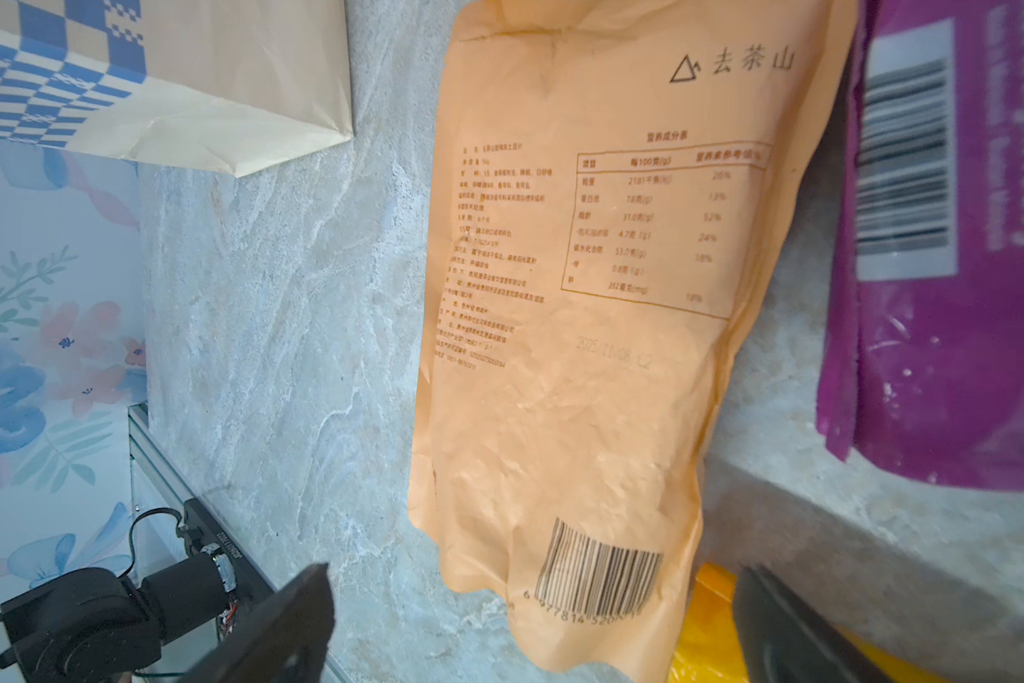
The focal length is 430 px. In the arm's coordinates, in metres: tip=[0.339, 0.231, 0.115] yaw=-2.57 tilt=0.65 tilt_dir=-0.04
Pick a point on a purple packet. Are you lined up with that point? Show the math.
Purple packet: at (1014, 226)
Going straight down, the gripper lands at: (635, 491)
Error right in the image ≈ 0.078 m
Error up in the image ≈ 0.073 m
Image right, in the arm's axes = (cos(yaw), sin(yaw)) = (cos(-2.57), sin(-2.57)) = (-0.841, -0.541)
Image up, in the arm's axes = (-sin(yaw), cos(yaw)) = (0.541, -0.841)
Move = error right × image right + error up × image up = 0.078 × (-0.841, -0.541) + 0.073 × (0.541, -0.841) = (-0.026, -0.104) m
New position = tip + move = (0.339, 0.231) + (-0.026, -0.104) = (0.313, 0.127) m
Distance to move = √((-0.026)² + (-0.104)²) = 0.107 m
Lined up (within 0.02 m)? 0.107 ≥ 0.02, so no
